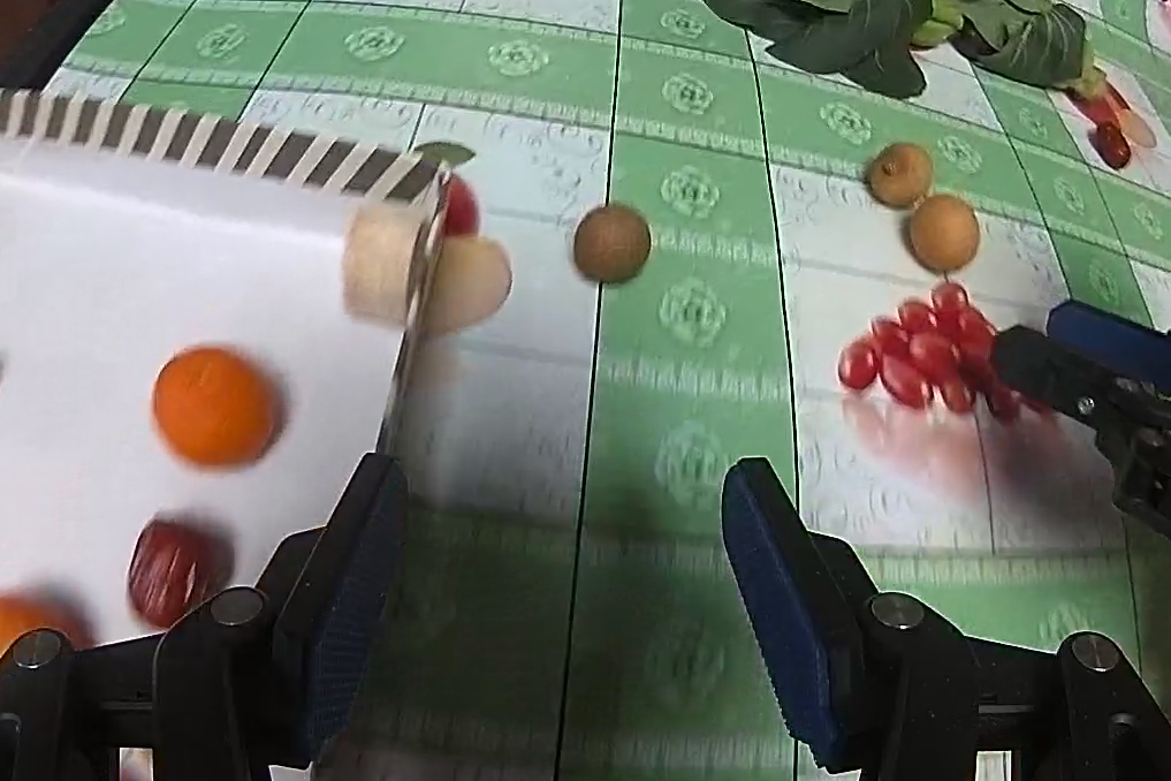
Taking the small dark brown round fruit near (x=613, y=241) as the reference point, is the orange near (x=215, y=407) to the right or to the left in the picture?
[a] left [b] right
[a] left
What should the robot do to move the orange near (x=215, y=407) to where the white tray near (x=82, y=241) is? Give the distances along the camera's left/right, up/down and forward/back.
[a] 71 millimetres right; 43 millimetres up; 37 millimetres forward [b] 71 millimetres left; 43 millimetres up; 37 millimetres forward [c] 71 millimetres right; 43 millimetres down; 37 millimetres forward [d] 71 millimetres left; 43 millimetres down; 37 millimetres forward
[b] 71 millimetres left; 43 millimetres up; 37 millimetres forward
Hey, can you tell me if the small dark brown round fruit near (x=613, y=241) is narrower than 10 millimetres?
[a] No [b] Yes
[a] No
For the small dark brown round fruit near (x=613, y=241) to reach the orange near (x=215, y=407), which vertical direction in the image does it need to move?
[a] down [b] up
[a] down
